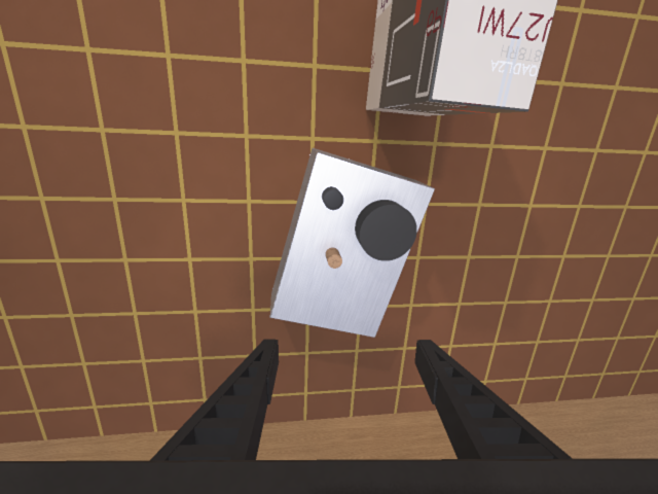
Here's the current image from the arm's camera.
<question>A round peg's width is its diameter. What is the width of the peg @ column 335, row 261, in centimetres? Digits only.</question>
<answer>0.9</answer>
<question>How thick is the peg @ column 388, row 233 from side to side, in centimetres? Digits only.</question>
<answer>3.4</answer>
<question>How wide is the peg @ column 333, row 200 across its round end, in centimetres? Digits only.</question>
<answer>1.1</answer>
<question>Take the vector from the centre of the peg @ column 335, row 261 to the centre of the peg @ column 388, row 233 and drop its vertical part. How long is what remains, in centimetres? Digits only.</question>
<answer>3.5</answer>
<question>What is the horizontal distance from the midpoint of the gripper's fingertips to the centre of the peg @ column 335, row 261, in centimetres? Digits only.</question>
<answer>1.1</answer>
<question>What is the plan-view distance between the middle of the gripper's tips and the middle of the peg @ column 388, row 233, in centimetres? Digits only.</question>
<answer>4.1</answer>
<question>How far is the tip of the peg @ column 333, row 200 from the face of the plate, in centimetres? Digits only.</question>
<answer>1.0</answer>
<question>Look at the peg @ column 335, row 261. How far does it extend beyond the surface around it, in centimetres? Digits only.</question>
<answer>1.2</answer>
